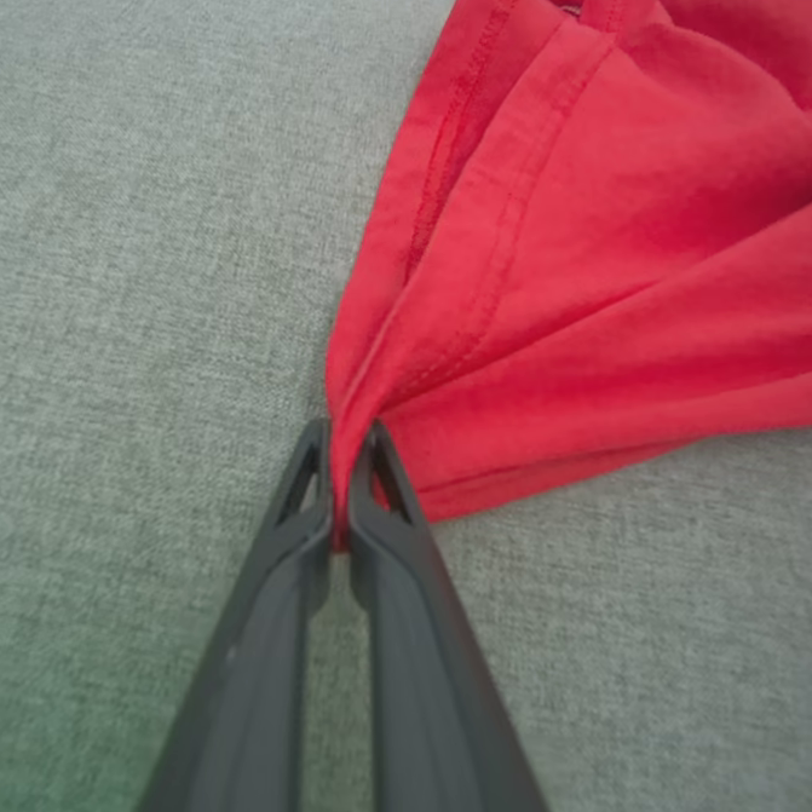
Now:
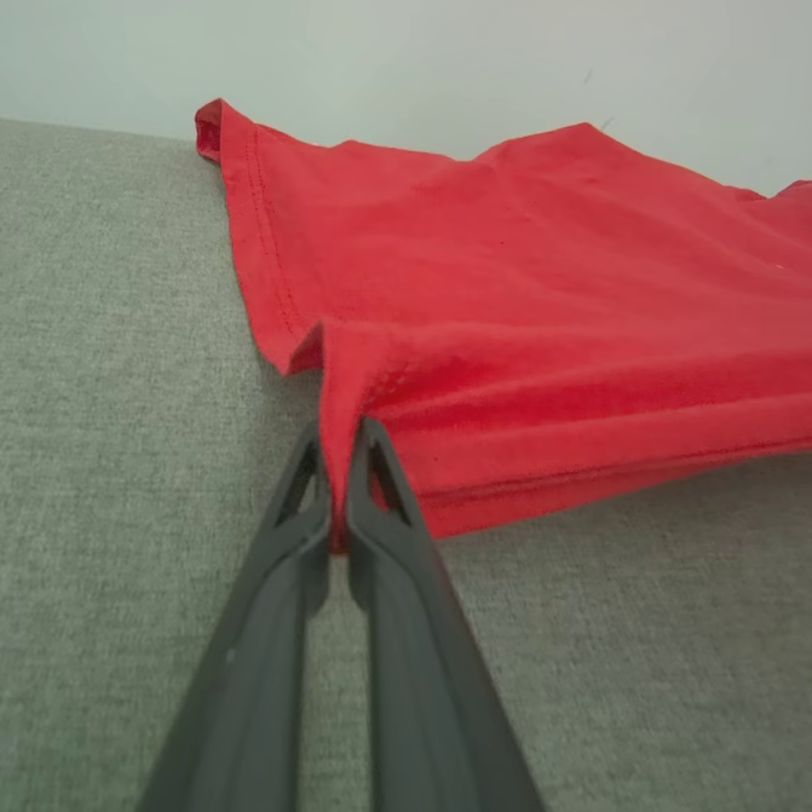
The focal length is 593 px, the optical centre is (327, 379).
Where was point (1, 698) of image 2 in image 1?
[215, 195]
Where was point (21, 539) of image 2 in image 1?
[230, 114]
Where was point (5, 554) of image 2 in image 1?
[218, 119]
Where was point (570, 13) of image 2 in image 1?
out of view
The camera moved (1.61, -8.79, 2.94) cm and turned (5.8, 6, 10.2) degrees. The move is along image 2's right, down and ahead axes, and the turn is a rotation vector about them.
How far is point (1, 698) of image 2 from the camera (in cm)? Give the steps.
Same point in image 1: (215, 195)
Lens distortion: too large to triangulate
Depth by eye ≈ 11.6 cm
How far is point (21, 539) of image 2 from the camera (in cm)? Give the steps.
Same point in image 1: (230, 114)
Lens distortion: small
Without the rotation = (230, 114) rotated by (-5.8, -6, -10.2) degrees = (130, 203)
Parallax in y = 203 - 539 = -336 px
Pixels from centre = 203 - 379 = -176 px
Depth = (focal length * move down - pixels from centre * move ahead) / parallax = (593 * (-8.79) - (-176) * 2.94) / (-336) = (-5212.47 - (-517.44)) / (-336) = -4695.03 / (-336) = 14.0 cm
